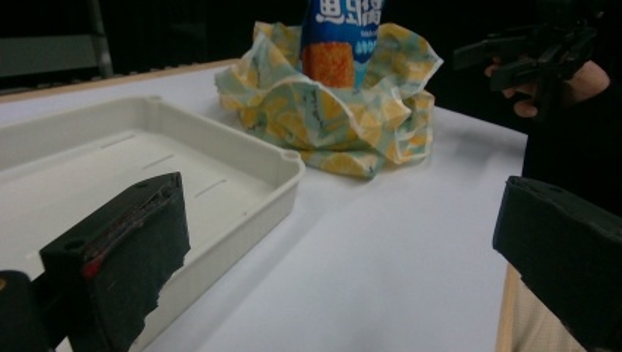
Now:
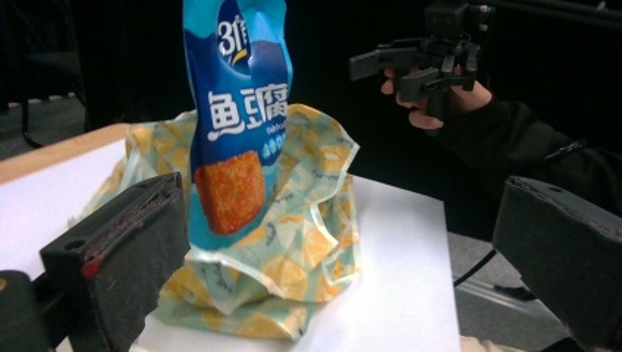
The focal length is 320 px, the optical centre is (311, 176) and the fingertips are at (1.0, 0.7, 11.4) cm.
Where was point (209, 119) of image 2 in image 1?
[318, 3]
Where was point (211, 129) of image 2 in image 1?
[319, 12]
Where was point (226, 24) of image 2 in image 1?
out of view
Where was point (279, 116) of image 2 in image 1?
[372, 24]
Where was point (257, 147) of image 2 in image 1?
[351, 40]
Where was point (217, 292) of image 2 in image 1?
[312, 122]
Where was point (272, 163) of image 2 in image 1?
[362, 62]
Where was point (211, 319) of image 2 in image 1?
[304, 154]
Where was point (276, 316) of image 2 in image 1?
[353, 154]
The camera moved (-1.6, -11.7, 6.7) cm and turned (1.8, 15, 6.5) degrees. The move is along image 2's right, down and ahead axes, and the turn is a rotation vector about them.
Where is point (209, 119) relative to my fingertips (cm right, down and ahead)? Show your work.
Match in image 1: (318, 3)
Lens distortion: small
Without the rotation = (318, 3) rotated by (-1.8, -15, -6.5) degrees = (214, 15)
Disparity in y = 15 - 119 = -104 px
Pixels from centre = 15 - 176 = -161 px
Depth = (focal length * move down - pixels from centre * move ahead) / disparity = (320 * (-11.7) - (-161) * 6.7) / (-104) = (-3744 - (-1078.7)) / (-104) = -2665.3 / (-104) = 25.6 cm
Right of the camera = (x - centre x) * depth / focal length = (209 - 311) * 25.6 / 320 = -8.2 cm
Down from the camera = (y - centre y) * depth / focal length = (119 - 176) * 25.6 / 320 = -4.6 cm
From the fingertips = (right, down, depth) - fingertips = (-8.2, -4.6, 25.6) - (1.0, 0.7, 11.4) = (-9.2, -5.3, 14.2) cm
Between the fingers? no
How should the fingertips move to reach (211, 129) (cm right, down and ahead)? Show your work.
Match in image 1: (319, 12)
Lens distortion: small
Without the rotation = (319, 12) rotated by (-1.8, -15, -6.5) degrees = (216, 24)
Disparity in y = 24 - 129 = -105 px
Pixels from centre = 24 - 176 = -152 px
Depth = (focal length * move down - pixels from centre * move ahead) / disparity = (320 * (-11.7) - (-152) * 6.7) / (-105) = (-3744 - (-1018.4)) / (-105) = -2725.6 / (-105) = 26.0 cm
Right of the camera = (x - centre x) * depth / focal length = (211 - 311) * 26.0 / 320 = -8.1 cm
Down from the camera = (y - centre y) * depth / focal length = (129 - 176) * 26.0 / 320 = -3.8 cm
From the fingertips = (right, down, depth) - fingertips = (-8.1, -3.8, 26.0) - (1.0, 0.7, 11.4) = (-9.1, -4.5, 14.6) cm
Between the fingers? no
